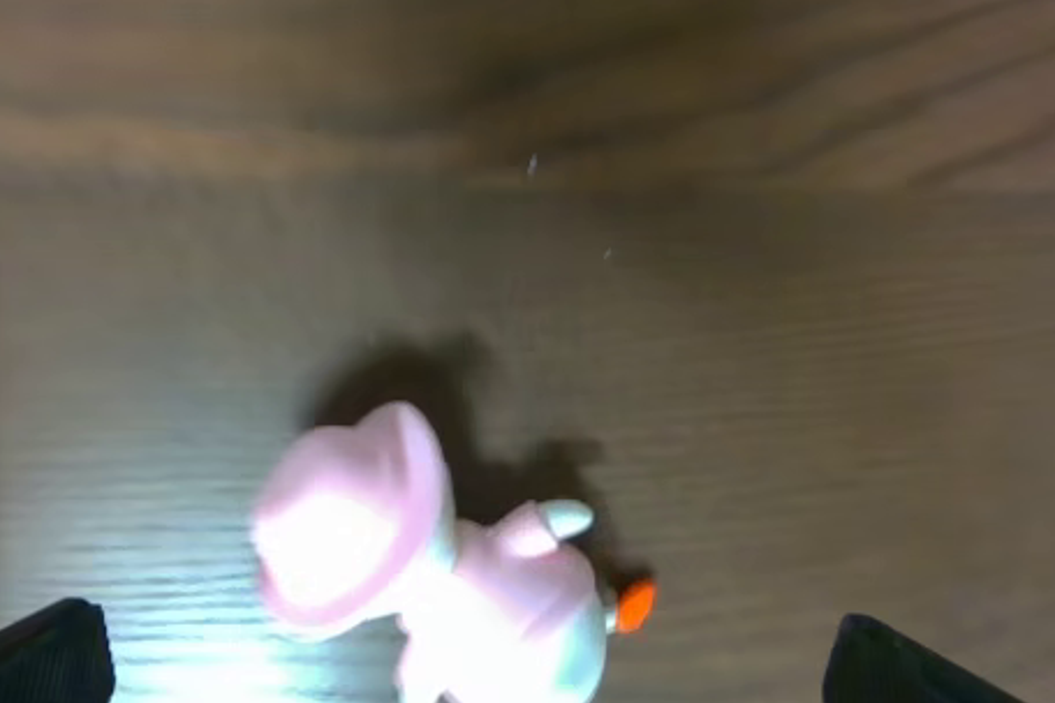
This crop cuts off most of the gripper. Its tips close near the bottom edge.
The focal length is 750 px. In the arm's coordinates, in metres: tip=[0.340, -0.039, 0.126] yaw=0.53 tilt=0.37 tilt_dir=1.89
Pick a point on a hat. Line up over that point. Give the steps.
Hat: pixel (348, 514)
Going straight down, the gripper lands at: (427, 513)
Offset right in the picture ~ -0.019 m
Offset up in the picture ~ -0.001 m
Picture right, in the arm's axes = (cos(yaw), sin(yaw)) = (cos(0.53), sin(0.53)) = (0.863, 0.506)
Picture up, in the arm's axes = (-sin(yaw), cos(yaw)) = (-0.506, 0.863)
Move = offset right * picture right + offset up * picture up = -0.019 * (0.863, 0.506) + (-0.001) * (-0.506, 0.863) = (-0.016, -0.010) m
Target = tip + move = (0.340, -0.039) + (-0.016, -0.010) = (0.324, -0.049) m
Distance to move = sqrt((-0.016)**2 + (-0.010)**2) = 0.019 m
Lined up before moving (within 0.02 m)? 0.019 < 0.02, so yes
